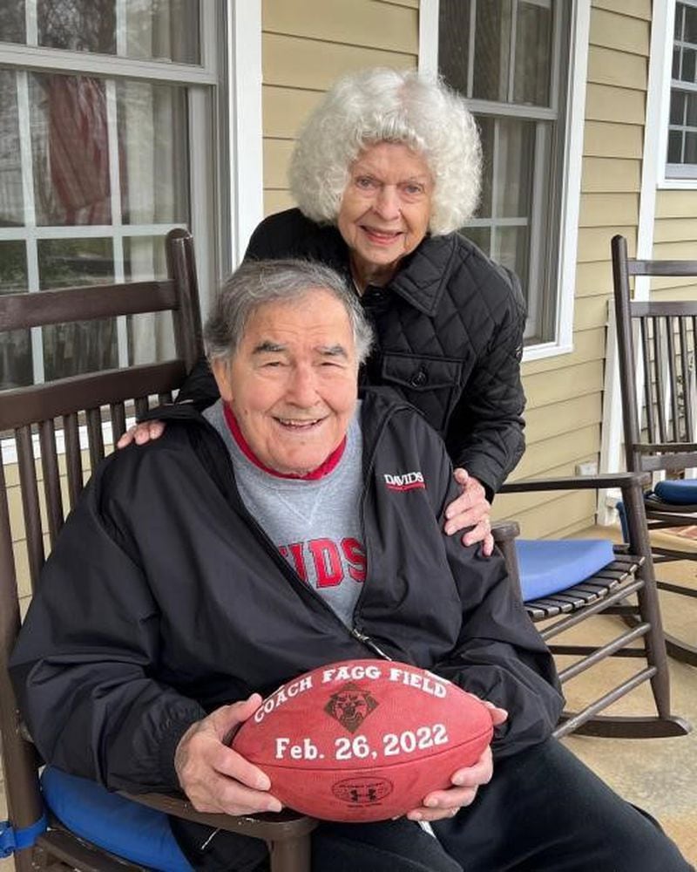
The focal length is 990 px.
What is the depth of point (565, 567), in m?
2.488
